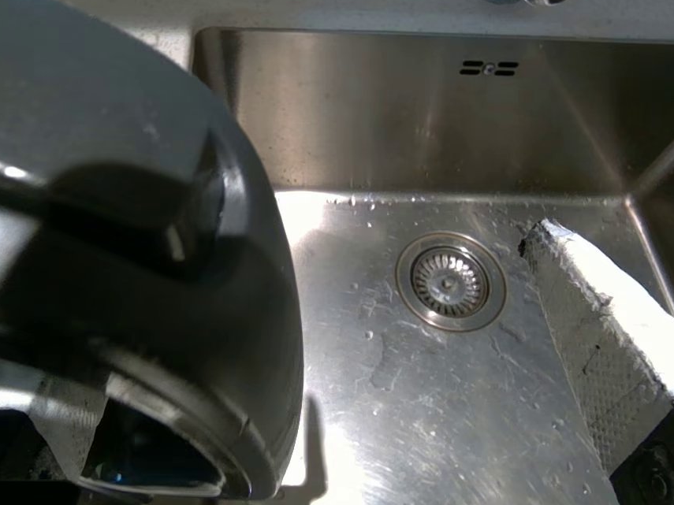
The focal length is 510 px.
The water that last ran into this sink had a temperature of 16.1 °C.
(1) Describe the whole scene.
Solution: The view looks down into a shiny basin with a round drain in its floor and a small slotted opening high on the back wall. A large, dark, smooth rounded object fills much of the left side, while a pale, textured gripper finger reaches in from the right. Bright light casts strong reflections and shadows, and water droplets are scattered over the surface.
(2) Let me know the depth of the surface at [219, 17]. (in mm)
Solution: 386mm.
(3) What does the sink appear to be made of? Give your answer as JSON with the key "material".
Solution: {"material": "metal"}
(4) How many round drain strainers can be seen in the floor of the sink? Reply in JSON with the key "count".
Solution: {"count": 1}
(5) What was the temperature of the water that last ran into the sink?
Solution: The water that last ran into the sink was at 16.1 °C.
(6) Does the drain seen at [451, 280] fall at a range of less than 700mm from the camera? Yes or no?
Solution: Yes.
